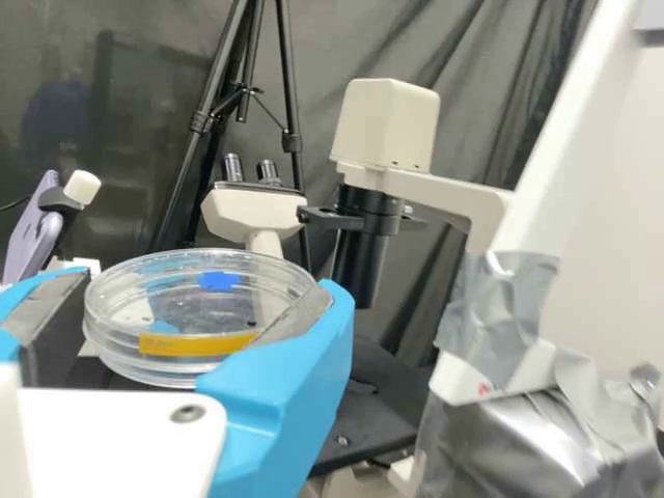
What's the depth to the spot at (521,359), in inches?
~10.7 in

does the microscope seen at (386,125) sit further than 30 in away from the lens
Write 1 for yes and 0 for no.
0

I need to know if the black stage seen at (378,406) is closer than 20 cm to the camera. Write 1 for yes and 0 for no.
0

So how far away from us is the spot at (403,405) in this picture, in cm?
~41.7 cm

